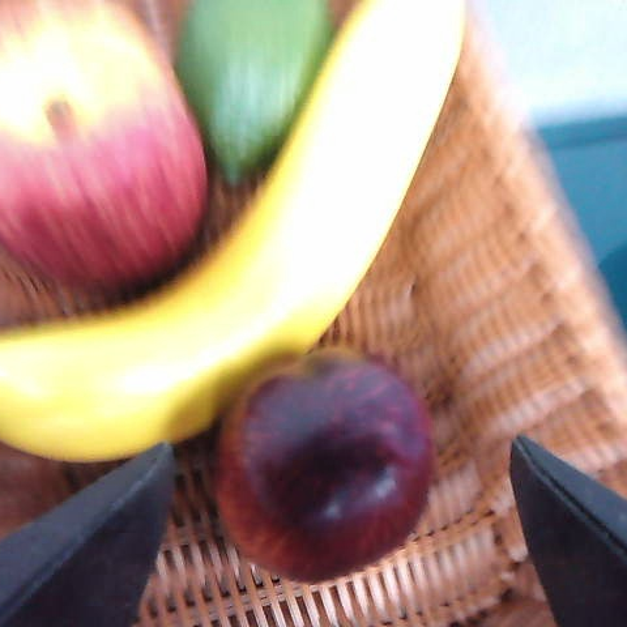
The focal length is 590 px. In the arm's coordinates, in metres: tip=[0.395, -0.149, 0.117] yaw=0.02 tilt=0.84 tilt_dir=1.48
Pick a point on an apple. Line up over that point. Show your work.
Apple: pixel (65, 144)
Spot straight below the gripper: (339, 476)
Error right in the picture ≈ -0.074 m
Error up in the picture ≈ 0.085 m
Picture right, in the arm's axes = (cos(yaw), sin(yaw)) = (cos(0.02), sin(0.02)) = (1.000, 0.020)
Picture up, in the arm's axes = (-sin(yaw), cos(yaw)) = (-0.020, 1.000)
Move = error right × picture right + error up × picture up = -0.074 × (1.000, 0.020) + 0.085 × (-0.020, 1.000) = (-0.076, 0.084) m
Goal = tip + move = (0.395, -0.149) + (-0.076, 0.084) = (0.319, -0.065) m
Length of the move = √((-0.076)² + 0.084²) = 0.113 m
Lined up to begin with (within 0.02 m)? 0.113 ≥ 0.02, so no
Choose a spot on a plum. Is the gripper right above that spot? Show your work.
Plum: pixel (323, 463)
Spot straight below the gripper: (339, 476)
Error right in the picture ≈ -0.004 m
Error up in the picture ≈ 0.003 m
Picture right, in the arm's axes = (cos(yaw), sin(yaw)) = (cos(0.02), sin(0.02)) = (1.000, 0.020)
Picture up, in the arm's axes = (-sin(yaw), cos(yaw)) = (-0.020, 1.000)
Move = error right × picture right + error up × picture up = -0.004 × (1.000, 0.020) + 0.003 × (-0.020, 1.000) = (-0.004, 0.003) m
Goal = tip + move = (0.395, -0.149) + (-0.004, 0.003) = (0.391, -0.146) m
Length of the move = √((-0.004)² + 0.003²) = 0.005 m
Lined up (within 0.02 m)? 0.005 < 0.02, so yes
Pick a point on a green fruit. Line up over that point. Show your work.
Green fruit: pixel (250, 71)
Spot straight below the gripper: (339, 476)
Error right in the picture ≈ -0.029 m
Error up in the picture ≈ 0.134 m
Picture right, in the arm's axes = (cos(yaw), sin(yaw)) = (cos(0.02), sin(0.02)) = (1.000, 0.020)
Picture up, in the arm's axes = (-sin(yaw), cos(yaw)) = (-0.020, 1.000)
Move = error right × picture right + error up × picture up = -0.029 × (1.000, 0.020) + 0.134 × (-0.020, 1.000) = (-0.032, 0.133) m
Goal = tip + move = (0.395, -0.149) + (-0.032, 0.133) = (0.363, -0.016) m
Length of the move = √((-0.032)² + 0.133²) = 0.137 m
Lined up to begin with (within 0.02 m)? 0.137 ≥ 0.02, so no
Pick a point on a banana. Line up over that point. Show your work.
Banana: pixel (269, 247)
Spot straight below the gripper: (339, 476)
Error right in the picture ≈ -0.020 m
Error up in the picture ≈ 0.072 m
Picture right, in the arm's axes = (cos(yaw), sin(yaw)) = (cos(0.02), sin(0.02)) = (1.000, 0.020)
Picture up, in the arm's axes = (-sin(yaw), cos(yaw)) = (-0.020, 1.000)
Move = error right × picture right + error up × picture up = -0.020 × (1.000, 0.020) + 0.072 × (-0.020, 1.000) = (-0.021, 0.072) m
Goal = tip + move = (0.395, -0.149) + (-0.021, 0.072) = (0.374, -0.077) m
Length of the move = √((-0.021)² + 0.072²) = 0.075 m
Lined up to begin with (within 0.02 m)? 0.075 ≥ 0.02, so no
